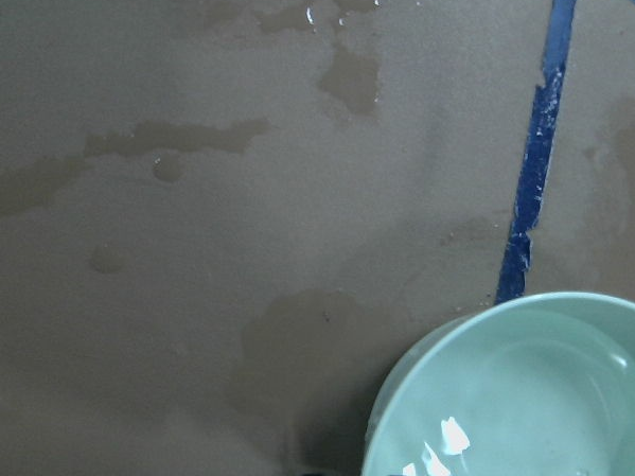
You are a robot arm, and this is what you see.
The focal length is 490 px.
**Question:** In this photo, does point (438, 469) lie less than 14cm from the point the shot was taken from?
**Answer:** No.

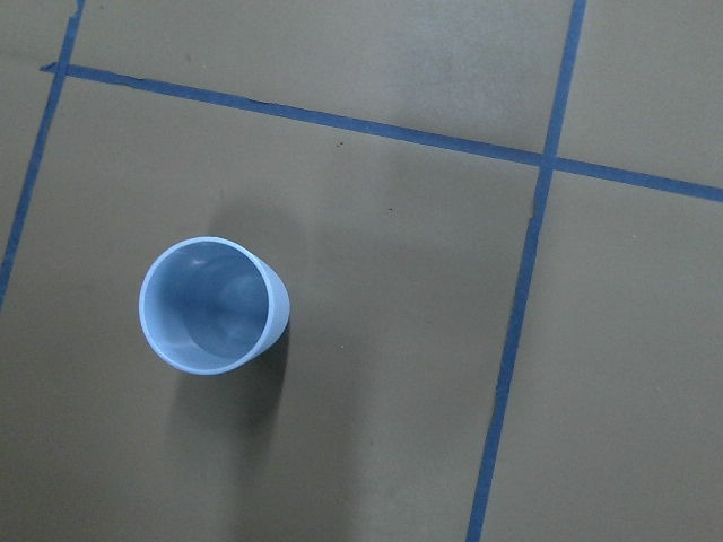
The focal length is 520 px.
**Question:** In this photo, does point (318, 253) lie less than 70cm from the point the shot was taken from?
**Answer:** Yes.

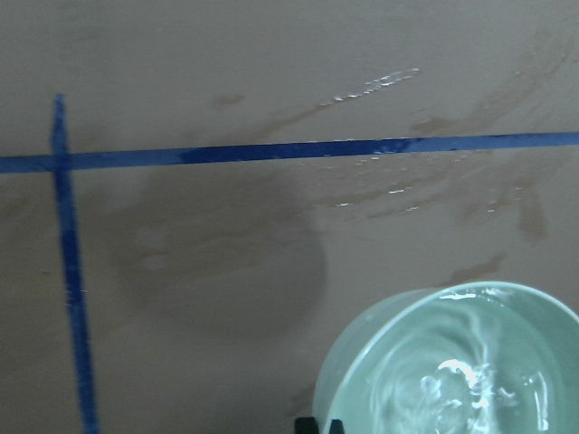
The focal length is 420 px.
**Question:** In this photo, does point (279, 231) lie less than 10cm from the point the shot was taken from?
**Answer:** No.

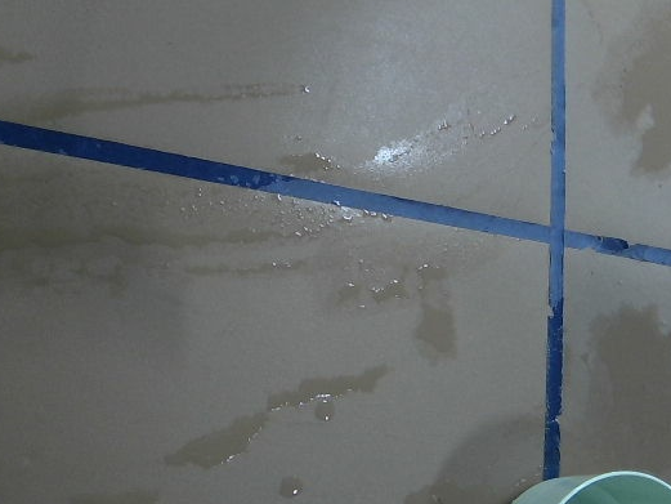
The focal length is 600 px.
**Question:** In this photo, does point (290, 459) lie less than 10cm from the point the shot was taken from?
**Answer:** No.

